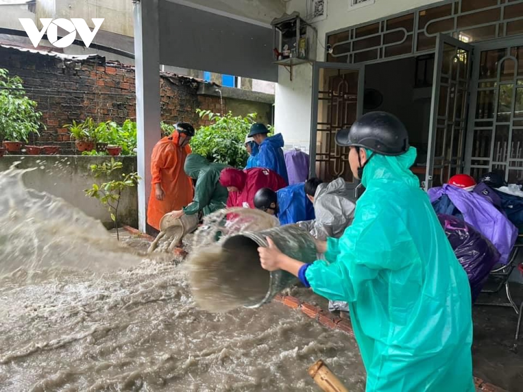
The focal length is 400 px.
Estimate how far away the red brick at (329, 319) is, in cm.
334.0
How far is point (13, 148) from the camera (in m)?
5.797
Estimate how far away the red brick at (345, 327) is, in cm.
320.9
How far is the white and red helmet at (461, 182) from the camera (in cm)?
380.5
